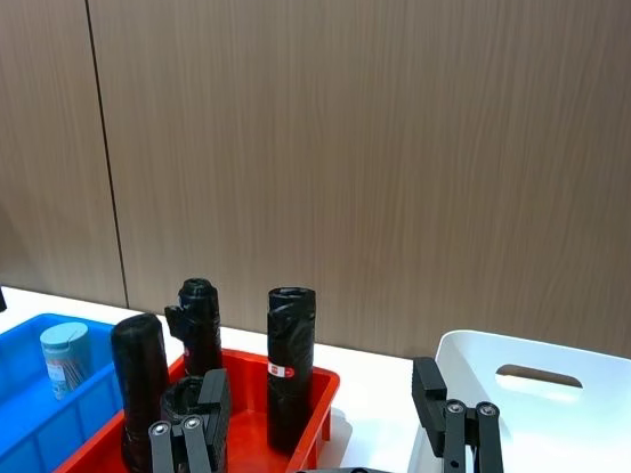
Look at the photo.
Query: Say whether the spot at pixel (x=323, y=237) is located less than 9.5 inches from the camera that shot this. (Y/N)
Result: N
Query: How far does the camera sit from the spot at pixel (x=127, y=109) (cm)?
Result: Depth: 63.2 centimetres.
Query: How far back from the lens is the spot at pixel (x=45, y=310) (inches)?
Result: Somewhere near 28.9 inches.
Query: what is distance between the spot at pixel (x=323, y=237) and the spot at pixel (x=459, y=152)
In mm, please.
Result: Just about 202 millimetres.
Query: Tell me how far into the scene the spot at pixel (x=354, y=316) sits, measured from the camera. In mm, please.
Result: About 625 millimetres.
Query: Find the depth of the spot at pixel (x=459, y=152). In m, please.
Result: It's about 0.519 metres away.
